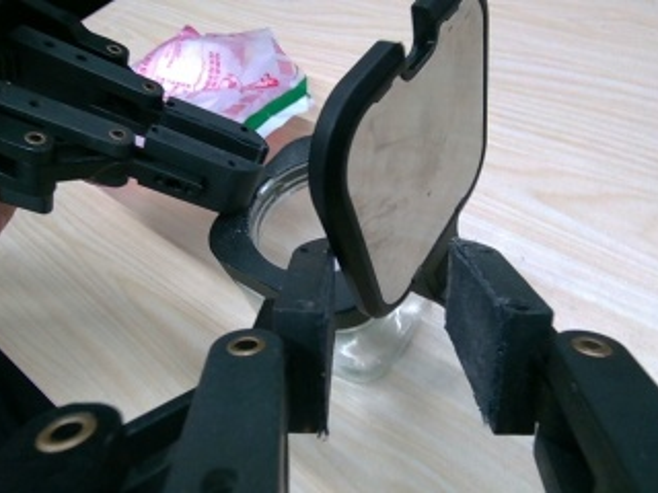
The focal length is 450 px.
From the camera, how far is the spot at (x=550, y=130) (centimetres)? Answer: 28.4 centimetres.
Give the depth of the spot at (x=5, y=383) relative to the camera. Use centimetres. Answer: 35.0 centimetres.
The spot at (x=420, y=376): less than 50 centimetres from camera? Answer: Yes.
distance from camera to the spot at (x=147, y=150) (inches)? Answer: 6.0 inches.
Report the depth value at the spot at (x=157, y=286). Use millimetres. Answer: 270 millimetres.
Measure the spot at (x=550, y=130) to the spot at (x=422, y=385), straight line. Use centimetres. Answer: 19.0 centimetres.
